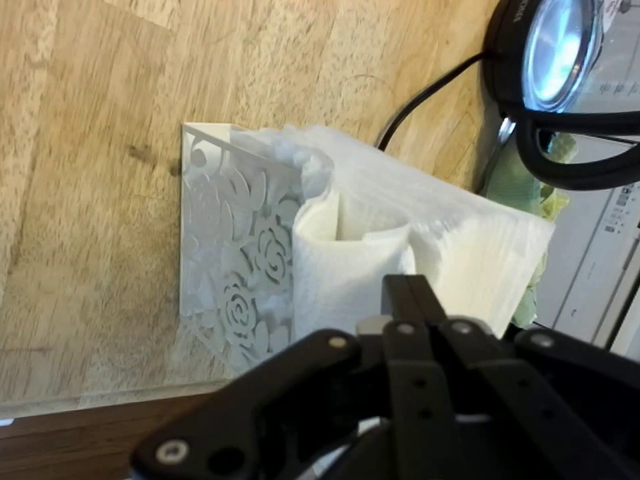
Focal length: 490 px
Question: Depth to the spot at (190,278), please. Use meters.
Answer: 0.362

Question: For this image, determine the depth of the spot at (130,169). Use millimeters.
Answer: 325

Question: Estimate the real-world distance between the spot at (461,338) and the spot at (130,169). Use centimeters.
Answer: 26.8

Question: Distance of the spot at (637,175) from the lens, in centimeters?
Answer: 45.1

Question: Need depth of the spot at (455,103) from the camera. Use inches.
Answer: 20.8

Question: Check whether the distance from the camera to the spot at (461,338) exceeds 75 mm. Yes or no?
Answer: yes

